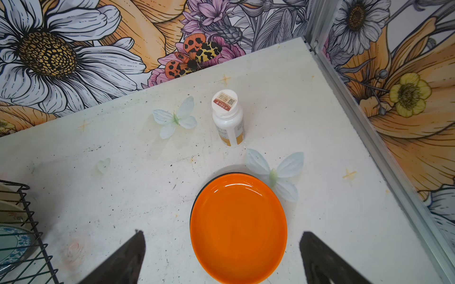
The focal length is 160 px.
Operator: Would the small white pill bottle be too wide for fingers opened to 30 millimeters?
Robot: yes
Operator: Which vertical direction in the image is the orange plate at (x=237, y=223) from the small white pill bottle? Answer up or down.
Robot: down
